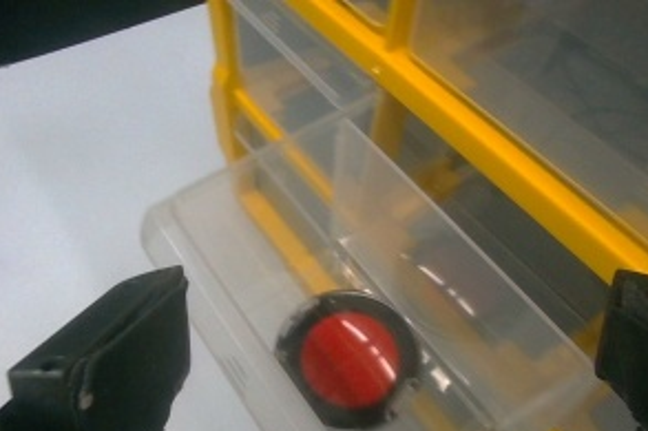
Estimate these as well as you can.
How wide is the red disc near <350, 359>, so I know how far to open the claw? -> about 0.040 meters
